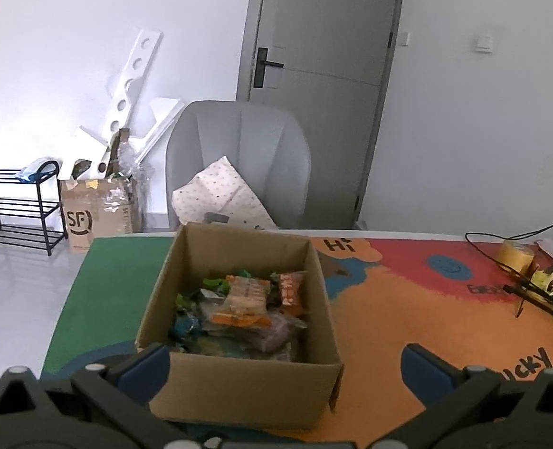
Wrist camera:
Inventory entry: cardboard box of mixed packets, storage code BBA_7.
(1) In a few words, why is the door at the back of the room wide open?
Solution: It isn't; the door looks closed.
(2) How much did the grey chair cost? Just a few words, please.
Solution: Can't tell from the photo.
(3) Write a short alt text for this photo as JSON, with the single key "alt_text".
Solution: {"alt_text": "An open cardboard box of packaged items on a colourful tabletop, with a grey chair and a grey door behind it."}
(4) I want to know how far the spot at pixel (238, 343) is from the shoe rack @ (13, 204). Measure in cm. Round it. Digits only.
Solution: 223
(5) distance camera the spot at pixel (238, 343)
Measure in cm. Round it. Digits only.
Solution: 32
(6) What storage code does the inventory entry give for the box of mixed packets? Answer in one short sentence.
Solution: The storage code is BBA_7.
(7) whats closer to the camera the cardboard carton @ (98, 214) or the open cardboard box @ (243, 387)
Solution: open cardboard box
